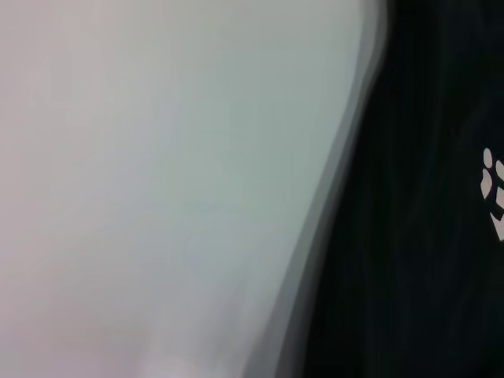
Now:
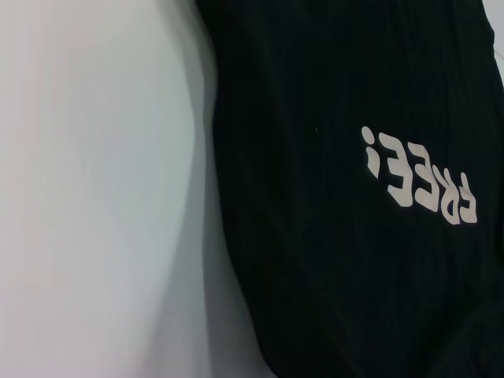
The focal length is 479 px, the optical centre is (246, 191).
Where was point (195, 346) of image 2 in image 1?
[294, 285]
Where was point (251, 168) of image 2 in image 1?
[391, 144]
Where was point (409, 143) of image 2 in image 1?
out of view
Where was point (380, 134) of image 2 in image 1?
[497, 162]
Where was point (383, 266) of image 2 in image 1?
[464, 285]
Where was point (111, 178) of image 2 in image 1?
[275, 106]
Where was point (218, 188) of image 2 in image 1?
[352, 152]
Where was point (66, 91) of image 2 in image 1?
[265, 13]
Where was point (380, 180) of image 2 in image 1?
[486, 204]
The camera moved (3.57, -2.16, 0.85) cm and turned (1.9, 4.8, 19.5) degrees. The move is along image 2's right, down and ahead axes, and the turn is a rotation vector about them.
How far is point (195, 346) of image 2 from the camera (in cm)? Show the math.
In image 1: (294, 285)
Lens distortion: small
Corrected for the turn = (294, 285) rotated by (-1.9, -4.8, -19.5) degrees = (286, 286)
Shift in x = 286 − 195 = 91 px
Pixels from centre = 286 − 246 = 40 px
Depth = (focal length × move right − pixels from centre × move ahead) ÷ shift = (479 × 3.57 − 40 × 0.85) ÷ 91 = (1710.03 − 34) ÷ 91 = 1676.03 ÷ 91 = 18.4 cm
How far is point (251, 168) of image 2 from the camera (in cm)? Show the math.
In image 1: (391, 144)
Lens distortion: small
Corrected for the turn = (391, 144) rotated by (-1.9, -4.8, -19.5) degrees = (328, 123)
Shift in x = 328 − 251 = 77 px
Pixels from centre = 328 − 246 = 82 px
Depth = (focal length × move right − pixels from centre × move ahead) ÷ shift = (479 × 3.57 − 82 × 0.85) ÷ 77 = (1710.03 − 69.7) ÷ 77 = 1640.33 ÷ 77 = 21.3 cm
